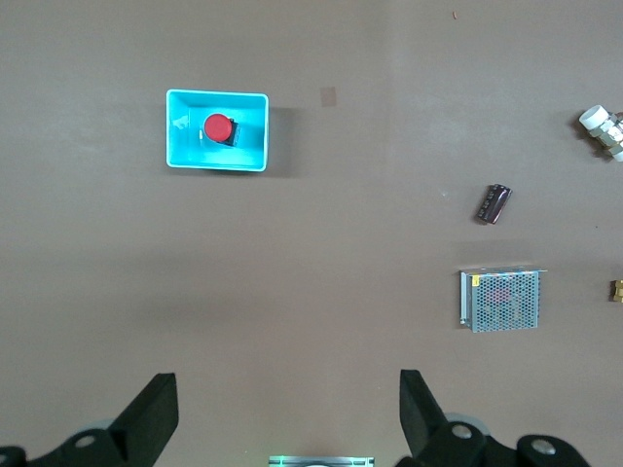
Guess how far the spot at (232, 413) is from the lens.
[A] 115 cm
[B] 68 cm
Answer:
B
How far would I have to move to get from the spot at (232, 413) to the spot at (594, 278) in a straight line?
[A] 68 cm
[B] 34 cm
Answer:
A
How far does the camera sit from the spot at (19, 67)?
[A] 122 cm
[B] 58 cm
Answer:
B
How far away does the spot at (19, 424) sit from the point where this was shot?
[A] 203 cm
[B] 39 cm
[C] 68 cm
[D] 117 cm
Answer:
C
